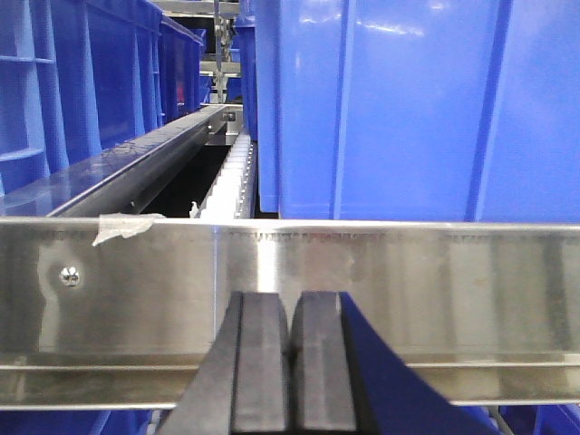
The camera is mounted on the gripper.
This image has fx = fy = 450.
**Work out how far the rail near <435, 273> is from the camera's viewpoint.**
Roughly 225 mm

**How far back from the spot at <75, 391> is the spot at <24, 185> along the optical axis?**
Roughly 41 mm

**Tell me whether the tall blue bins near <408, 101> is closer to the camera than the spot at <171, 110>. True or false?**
True

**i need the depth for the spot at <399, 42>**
Roughly 199 mm

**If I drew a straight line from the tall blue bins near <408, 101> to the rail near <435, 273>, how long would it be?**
Roughly 86 mm

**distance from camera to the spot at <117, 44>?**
Roughly 428 mm

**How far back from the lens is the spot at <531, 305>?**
Roughly 226 mm

